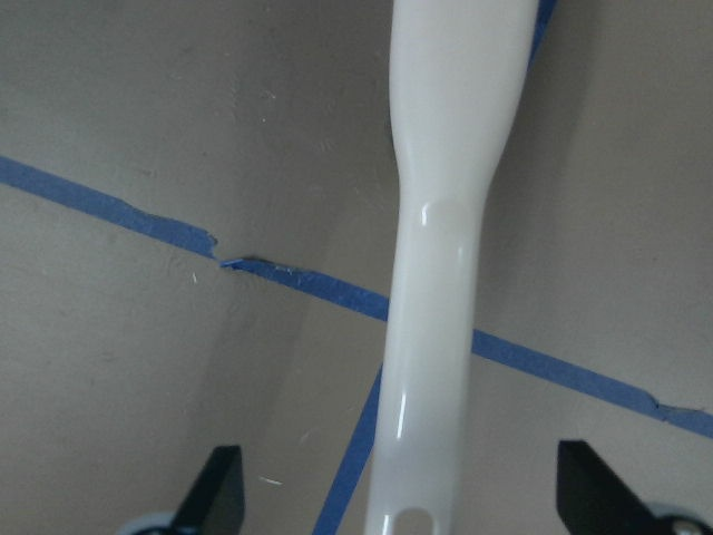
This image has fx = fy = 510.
Checking: how far is the point at (215, 268) from my camera right now? around 204 mm
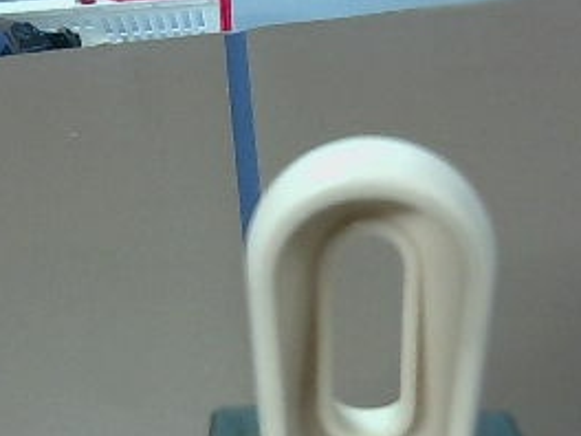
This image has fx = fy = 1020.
Checking: how far is the point at (507, 111) from my camera right now? around 448 mm
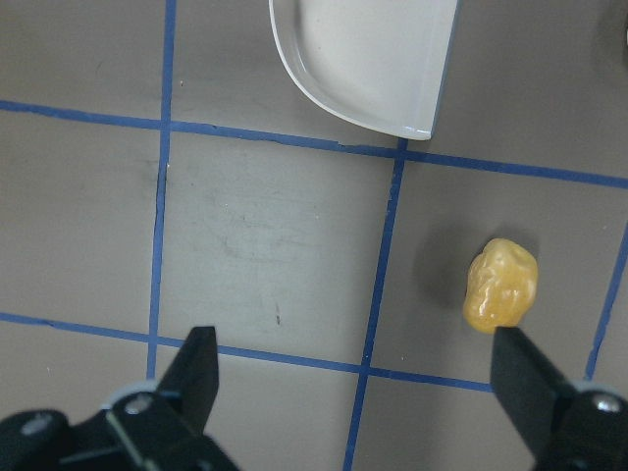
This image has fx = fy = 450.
Checking: how far is the point at (203, 398) from my camera right now? around 124 mm
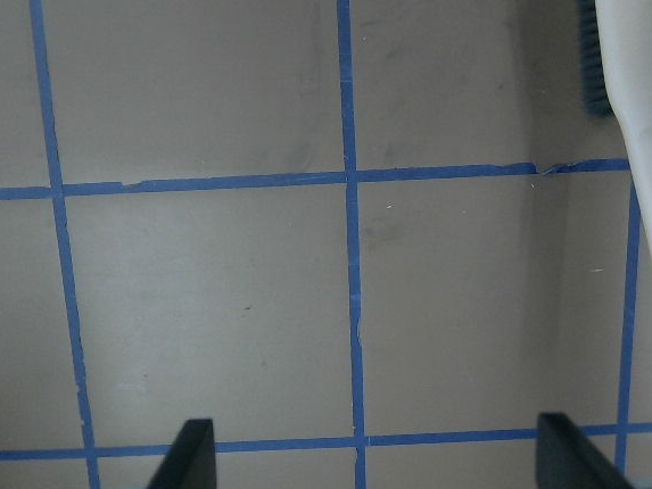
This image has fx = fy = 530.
Checking: how far is the point at (296, 121) from my camera right now? around 429 mm
